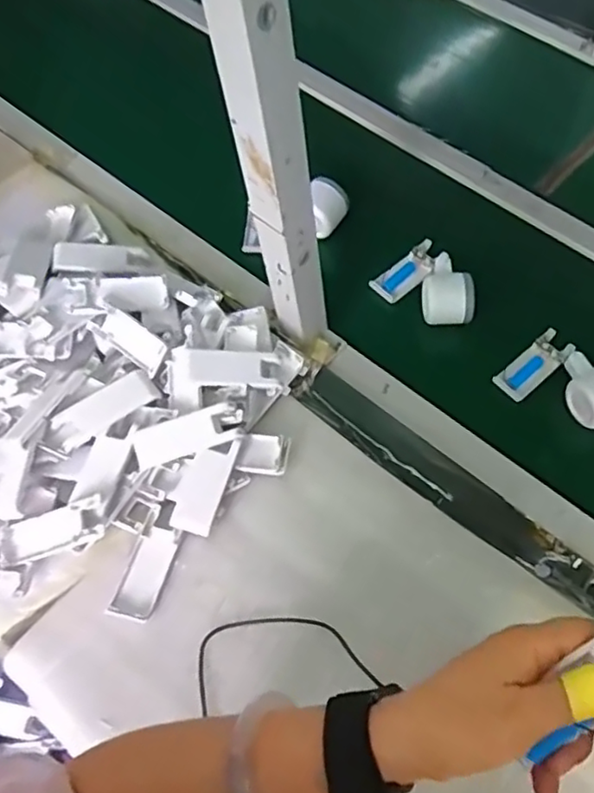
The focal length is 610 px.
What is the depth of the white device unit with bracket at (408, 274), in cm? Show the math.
Endpoints: (398, 260), (464, 324)
True size: about 11.0 cm
Apparent size = sqrt((464 - 398)^2 + (324 - 260)^2) = 92 px
Distance from the camera = focal length * true size / apparent size = 610 * 11.0 / 92 = 72.9 cm
